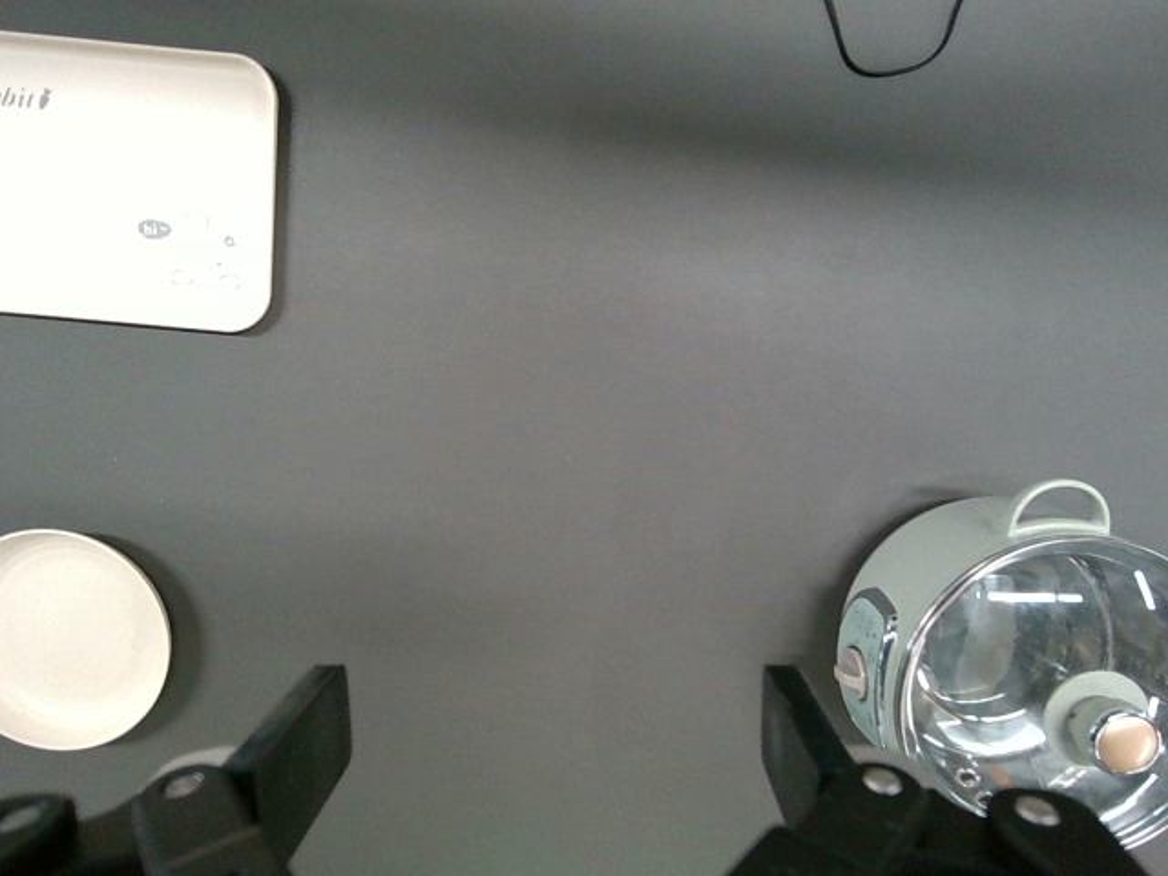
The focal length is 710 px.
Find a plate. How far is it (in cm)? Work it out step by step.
Location: (83, 615)
Edge pixels: (85, 537), (85, 747)
Size in pixels = 747 - 537 = 210 px
Actual size ≈ 19.0 cm
Distance = focal length × actual size / size in pixels = 710 × 19.0 / 210 = 64.2 cm
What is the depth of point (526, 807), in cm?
65.4
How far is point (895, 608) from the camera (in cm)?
52.8
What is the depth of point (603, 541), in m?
0.62
